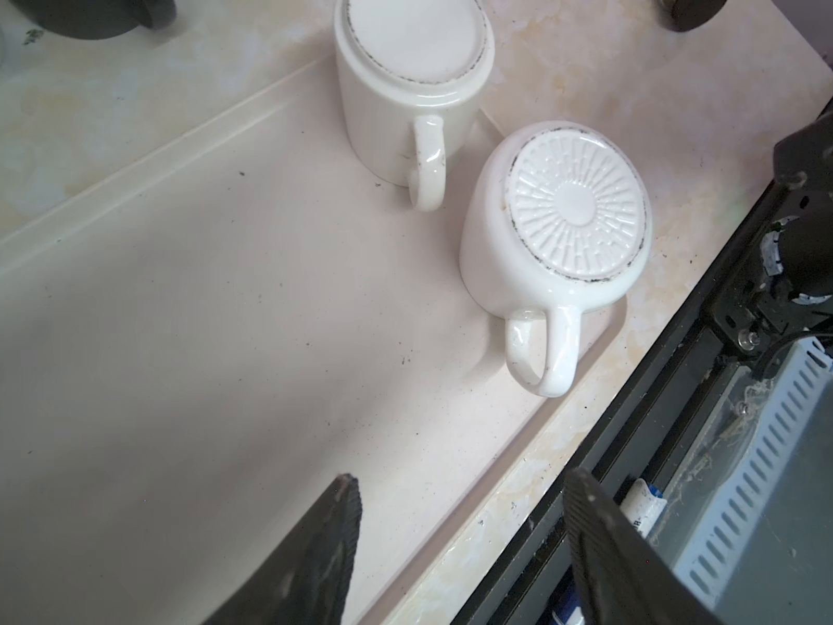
If an object sitting exactly at the photo's centre swapped places with the white mug at x=556, y=239, which way would that object move, right or left?
right

Packing a shelf left to right in the order shown in the photo, does the handle at x=428, y=178 go in after or before the white mug at x=556, y=239?
before

